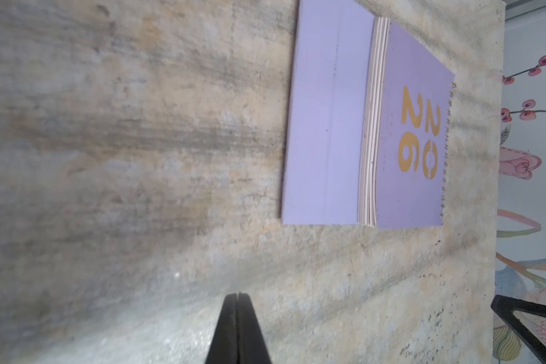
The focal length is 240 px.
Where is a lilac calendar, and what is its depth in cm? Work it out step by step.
Location: (368, 127)
Edge pixels: (360, 224), (378, 16)
Span in pixels = √((378 - 360)² + (224 - 16)²) = 209 px
Real span ≈ 15.4 cm
Distance from the camera = focal length · real span / span in pixels = 240 · 15.4 / 209 = 17.7 cm
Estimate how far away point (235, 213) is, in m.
0.132
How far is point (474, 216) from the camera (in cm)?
33.3
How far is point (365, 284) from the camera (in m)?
0.200
